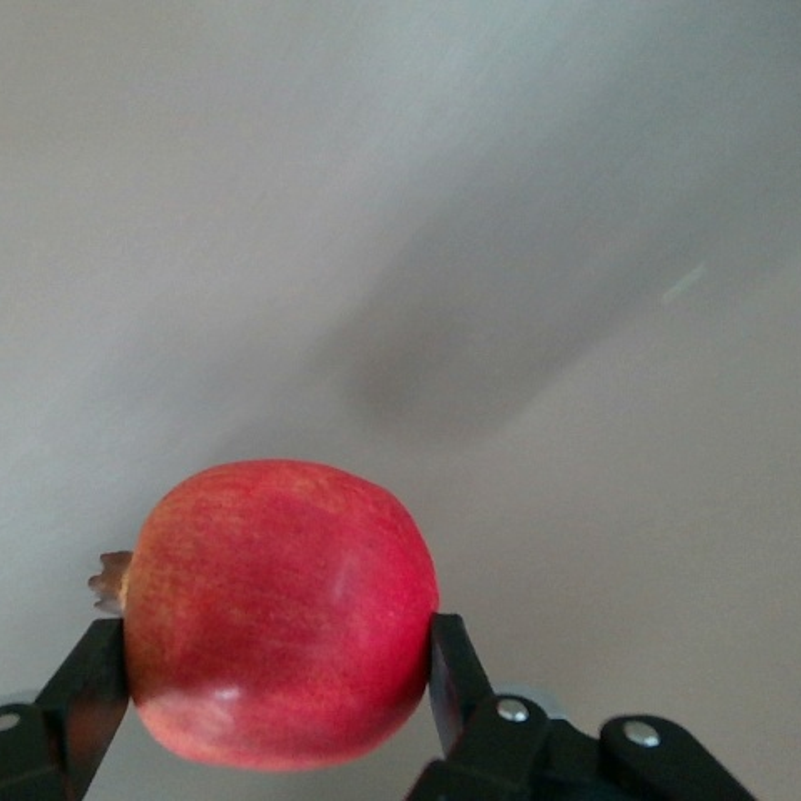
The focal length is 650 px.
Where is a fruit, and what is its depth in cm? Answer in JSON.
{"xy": [276, 591], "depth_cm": 12.6}
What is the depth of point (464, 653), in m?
0.132
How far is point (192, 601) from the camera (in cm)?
12.8
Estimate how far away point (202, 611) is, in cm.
12.6
